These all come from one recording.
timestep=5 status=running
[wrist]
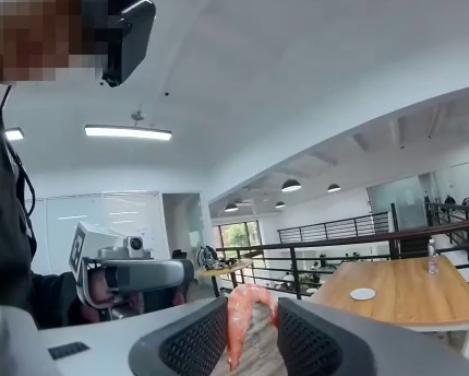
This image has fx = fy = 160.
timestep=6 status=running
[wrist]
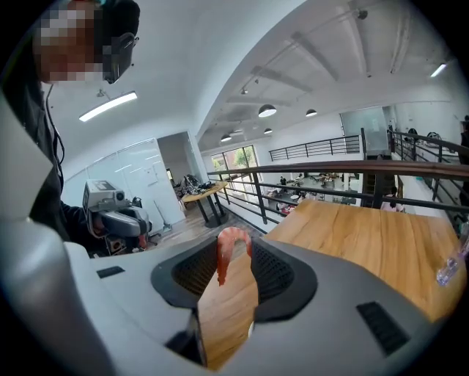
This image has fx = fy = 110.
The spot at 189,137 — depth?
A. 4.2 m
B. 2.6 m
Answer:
B. 2.6 m
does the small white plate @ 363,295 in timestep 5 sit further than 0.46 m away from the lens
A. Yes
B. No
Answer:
A. Yes
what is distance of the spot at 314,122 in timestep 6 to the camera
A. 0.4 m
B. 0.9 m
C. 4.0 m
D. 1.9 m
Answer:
C. 4.0 m
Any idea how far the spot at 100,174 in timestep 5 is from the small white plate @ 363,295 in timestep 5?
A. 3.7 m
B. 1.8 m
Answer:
A. 3.7 m
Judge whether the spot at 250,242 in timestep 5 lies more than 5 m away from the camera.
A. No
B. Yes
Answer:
B. Yes
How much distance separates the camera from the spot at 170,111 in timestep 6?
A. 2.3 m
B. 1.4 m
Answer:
A. 2.3 m
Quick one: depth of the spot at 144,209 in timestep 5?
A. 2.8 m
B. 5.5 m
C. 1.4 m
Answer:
A. 2.8 m
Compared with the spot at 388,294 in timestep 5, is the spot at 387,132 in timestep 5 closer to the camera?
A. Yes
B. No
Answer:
B. No
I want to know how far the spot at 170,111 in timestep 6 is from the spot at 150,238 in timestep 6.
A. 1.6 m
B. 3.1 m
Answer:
B. 3.1 m
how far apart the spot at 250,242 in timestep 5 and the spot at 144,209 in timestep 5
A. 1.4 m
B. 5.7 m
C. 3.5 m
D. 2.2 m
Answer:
B. 5.7 m
